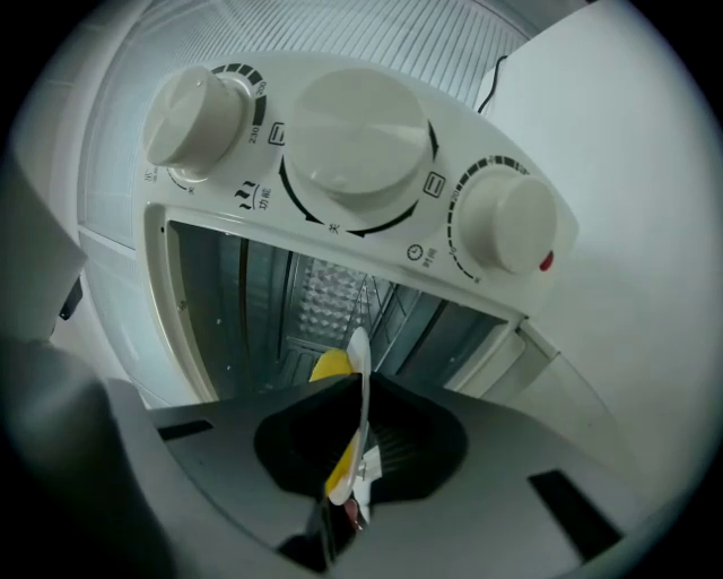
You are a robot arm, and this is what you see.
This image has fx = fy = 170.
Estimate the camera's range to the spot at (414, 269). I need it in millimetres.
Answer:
67 mm
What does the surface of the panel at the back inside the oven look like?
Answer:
It has a shiny, bumpy pattern of raised shapes in a grid.
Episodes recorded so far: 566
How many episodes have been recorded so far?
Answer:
566 episodes
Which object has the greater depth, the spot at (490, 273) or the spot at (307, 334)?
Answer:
the spot at (307, 334)
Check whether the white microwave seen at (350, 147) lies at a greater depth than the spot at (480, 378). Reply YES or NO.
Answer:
NO
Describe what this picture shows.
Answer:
A wide-angle wrist camera view shows a gripper holding a white and yellow item in front of a white countertop oven with three knobs and an open front.
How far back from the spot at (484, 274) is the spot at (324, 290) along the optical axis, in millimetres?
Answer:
268 mm
